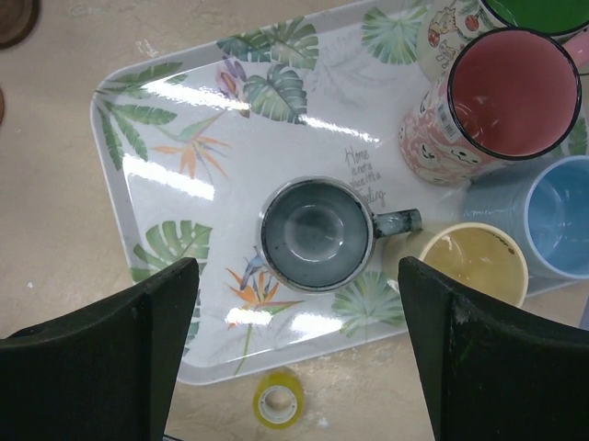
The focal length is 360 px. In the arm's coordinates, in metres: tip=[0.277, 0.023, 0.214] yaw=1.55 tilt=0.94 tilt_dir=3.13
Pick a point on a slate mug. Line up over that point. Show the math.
Slate mug: pixel (317, 234)
Spot straight below the gripper: (301, 250)
Error right in the image ≈ 0.015 m
Error up in the image ≈ 0.015 m
Image right, in the arm's axes = (cos(yaw), sin(yaw)) = (cos(1.55), sin(1.55)) = (0.021, 1.000)
Image up, in the arm's axes = (-sin(yaw), cos(yaw)) = (-1.000, 0.021)
Move = error right × image right + error up × image up = 0.015 × (0.021, 1.000) + 0.015 × (-1.000, 0.021) = (-0.015, 0.015) m
Goal = tip + move = (0.277, 0.023) + (-0.015, 0.015) = (0.262, 0.038) m
Length of the move = √((-0.015)² + 0.015²) = 0.021 m
Lined up to begin with (within 0.02 m)? 0.021 ≥ 0.02, so no
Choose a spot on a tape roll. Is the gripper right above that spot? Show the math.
Tape roll: pixel (278, 401)
Spot straight below the gripper: (301, 250)
Error right in the image ≈ -0.023 m
Error up in the image ≈ -0.146 m
Image right, in the arm's axes = (cos(yaw), sin(yaw)) = (cos(1.55), sin(1.55)) = (0.021, 1.000)
Image up, in the arm's axes = (-sin(yaw), cos(yaw)) = (-1.000, 0.021)
Move = error right × image right + error up × image up = -0.023 × (0.021, 1.000) + (-0.146) × (-1.000, 0.021) = (0.146, -0.026) m
Goal = tip + move = (0.277, 0.023) + (0.146, -0.026) = (0.423, -0.003) m
Length of the move = √(0.146² + (-0.026)²) = 0.148 m
Lined up (within 0.02 m)? 0.148 ≥ 0.02, so no
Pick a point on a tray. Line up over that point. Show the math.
Tray: pixel (138, 119)
Spot straight below the gripper: (301, 250)
Error right in the image ≈ -0.159 m
Error up in the image ≈ 0.127 m
Image right, in the arm's axes = (cos(yaw), sin(yaw)) = (cos(1.55), sin(1.55)) = (0.021, 1.000)
Image up, in the arm's axes = (-sin(yaw), cos(yaw)) = (-1.000, 0.021)
Move = error right × image right + error up × image up = -0.159 × (0.021, 1.000) + 0.127 × (-1.000, 0.021) = (-0.130, -0.156) m
Goal = tip + move = (0.277, 0.023) + (-0.130, -0.156) = (0.147, -0.133) m
Length of the move = √((-0.130)² + (-0.156)²) = 0.203 m
Lined up to begin with (within 0.02 m)? 0.203 ≥ 0.02, so no
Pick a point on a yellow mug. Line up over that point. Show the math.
Yellow mug: pixel (469, 266)
Spot straight below the gripper: (301, 250)
Error right in the image ≈ 0.148 m
Error up in the image ≈ -0.014 m
Image right, in the arm's axes = (cos(yaw), sin(yaw)) = (cos(1.55), sin(1.55)) = (0.021, 1.000)
Image up, in the arm's axes = (-sin(yaw), cos(yaw)) = (-1.000, 0.021)
Move = error right × image right + error up × image up = 0.148 × (0.021, 1.000) + (-0.014) × (-1.000, 0.021) = (0.017, 0.148) m
Goal = tip + move = (0.277, 0.023) + (0.017, 0.148) = (0.294, 0.171) m
Length of the move = √(0.017² + 0.148²) = 0.149 m
Lined up to begin with (within 0.02 m)? 0.149 ≥ 0.02, so no
